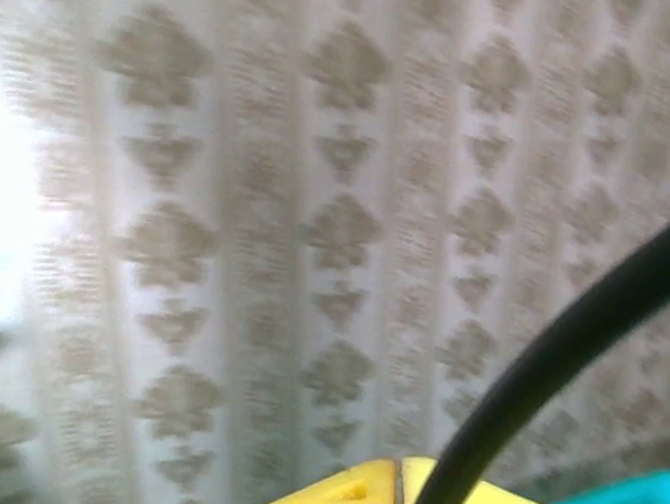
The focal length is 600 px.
[INFO] far object the spot at pixel (48, 475) vs the spot at pixel (22, 147): spot at pixel (48, 475)
[INFO] camera-to-spot at pixel (199, 60) distance (m): 0.434
[INFO] farther one between the spot at pixel (533, 245) and the spot at pixel (61, 40): spot at pixel (533, 245)
[INFO] the spot at pixel (348, 381) to the spot at pixel (376, 417) straight line (m): 0.056
[INFO] dist the spot at pixel (22, 147) to the spot at pixel (61, 40) (m): 0.074
[INFO] spatial distance the spot at pixel (48, 475) to the spot at pixel (533, 245) (m): 0.478
[INFO] distance camera to the spot at pixel (376, 417) (m): 0.583
